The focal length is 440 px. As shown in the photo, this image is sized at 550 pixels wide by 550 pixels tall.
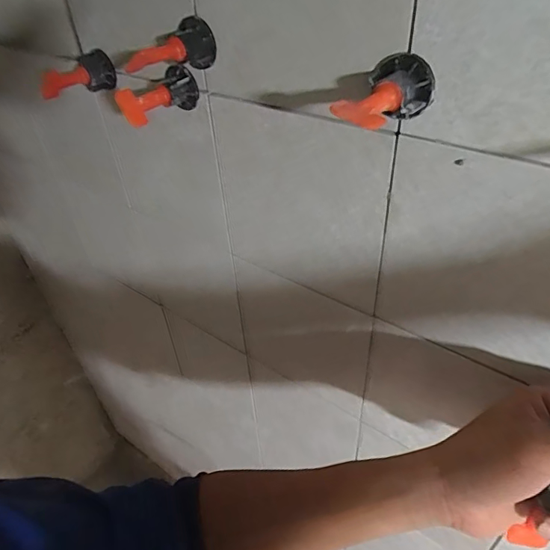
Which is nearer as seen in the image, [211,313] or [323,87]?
[323,87]

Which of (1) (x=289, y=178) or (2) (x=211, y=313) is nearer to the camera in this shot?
(1) (x=289, y=178)

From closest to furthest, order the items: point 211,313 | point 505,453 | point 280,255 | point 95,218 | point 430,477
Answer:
point 505,453 < point 430,477 < point 280,255 < point 211,313 < point 95,218

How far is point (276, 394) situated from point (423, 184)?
348 millimetres

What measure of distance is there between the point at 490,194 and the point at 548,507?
18.2 cm

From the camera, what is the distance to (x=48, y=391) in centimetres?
104.2

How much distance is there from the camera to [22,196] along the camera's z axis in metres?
0.695

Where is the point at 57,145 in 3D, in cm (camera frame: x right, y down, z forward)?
(-25.5, -15.2, 52.0)

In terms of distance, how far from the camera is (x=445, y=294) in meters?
0.297

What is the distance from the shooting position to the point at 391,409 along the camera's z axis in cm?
40.3

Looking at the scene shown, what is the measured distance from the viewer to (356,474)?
0.990 ft

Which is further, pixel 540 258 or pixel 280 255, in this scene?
pixel 280 255

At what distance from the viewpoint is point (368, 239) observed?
0.308 meters

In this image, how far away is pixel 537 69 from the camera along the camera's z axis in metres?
0.195

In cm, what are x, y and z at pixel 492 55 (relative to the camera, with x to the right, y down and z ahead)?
(9.8, -9.9, 20.1)

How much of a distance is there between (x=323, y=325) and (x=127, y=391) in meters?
0.701

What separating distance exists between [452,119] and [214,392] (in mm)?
531

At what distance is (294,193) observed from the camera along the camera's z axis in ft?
1.092

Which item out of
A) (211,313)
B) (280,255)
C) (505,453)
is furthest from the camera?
(211,313)

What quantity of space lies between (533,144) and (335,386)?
0.964 feet

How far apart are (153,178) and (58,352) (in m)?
0.755

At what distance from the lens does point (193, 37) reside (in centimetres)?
28.9

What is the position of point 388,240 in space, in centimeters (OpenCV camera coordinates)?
(7.6, -2.3, 29.6)
